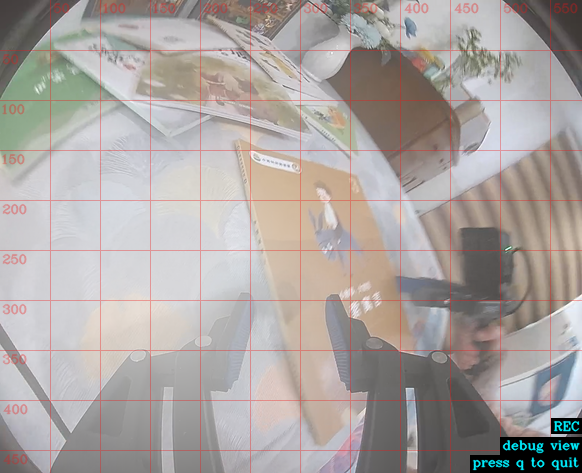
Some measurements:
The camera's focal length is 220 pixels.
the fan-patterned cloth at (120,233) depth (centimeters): 8.6
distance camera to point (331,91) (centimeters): 50.7
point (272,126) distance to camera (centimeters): 17.4
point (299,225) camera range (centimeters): 17.0
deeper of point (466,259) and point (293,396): point (466,259)
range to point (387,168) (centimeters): 45.8
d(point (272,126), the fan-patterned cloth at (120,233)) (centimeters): 14.6
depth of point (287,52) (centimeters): 44.5
